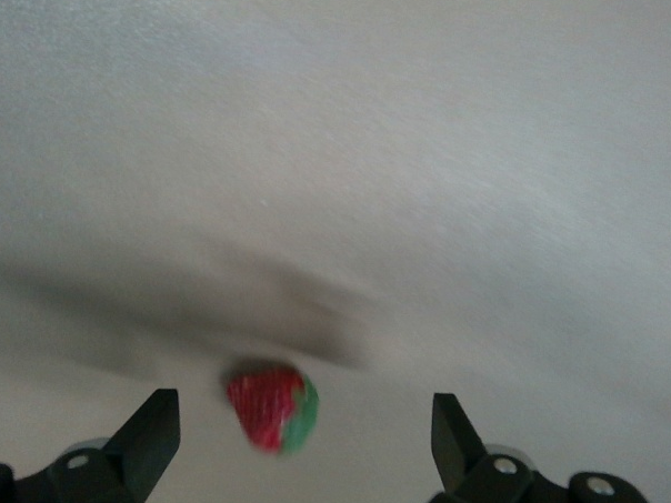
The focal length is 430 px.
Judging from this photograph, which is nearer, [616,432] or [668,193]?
[668,193]

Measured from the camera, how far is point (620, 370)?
7.81 inches

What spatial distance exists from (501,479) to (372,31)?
13.5 centimetres

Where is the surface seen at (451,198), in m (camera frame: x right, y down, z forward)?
(0.045, -0.020, 0.166)

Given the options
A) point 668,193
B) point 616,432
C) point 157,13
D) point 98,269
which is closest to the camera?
point 157,13

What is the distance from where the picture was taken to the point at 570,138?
0.538 feet

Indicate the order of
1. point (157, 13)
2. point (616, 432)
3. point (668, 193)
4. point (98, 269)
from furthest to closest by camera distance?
point (616, 432) → point (668, 193) → point (98, 269) → point (157, 13)

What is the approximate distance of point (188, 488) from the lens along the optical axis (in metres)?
0.186

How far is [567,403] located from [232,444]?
15.5 centimetres

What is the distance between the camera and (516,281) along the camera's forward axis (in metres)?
0.180

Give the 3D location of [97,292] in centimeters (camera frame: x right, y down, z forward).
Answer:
(-8.7, 1.5, 15.6)

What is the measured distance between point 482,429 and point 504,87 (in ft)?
0.491

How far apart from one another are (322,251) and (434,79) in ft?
0.240

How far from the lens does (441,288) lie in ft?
0.579

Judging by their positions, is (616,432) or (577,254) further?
(616,432)

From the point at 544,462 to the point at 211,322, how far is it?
175 mm

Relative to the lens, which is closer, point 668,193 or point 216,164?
point 216,164

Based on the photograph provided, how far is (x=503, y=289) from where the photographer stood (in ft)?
0.591

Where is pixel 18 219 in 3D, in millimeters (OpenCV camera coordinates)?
(-108, -11, 145)

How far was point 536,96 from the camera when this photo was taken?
0.514 ft

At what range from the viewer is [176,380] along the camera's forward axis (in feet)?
0.560

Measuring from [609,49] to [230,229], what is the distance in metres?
0.151

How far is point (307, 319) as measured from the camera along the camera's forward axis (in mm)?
173
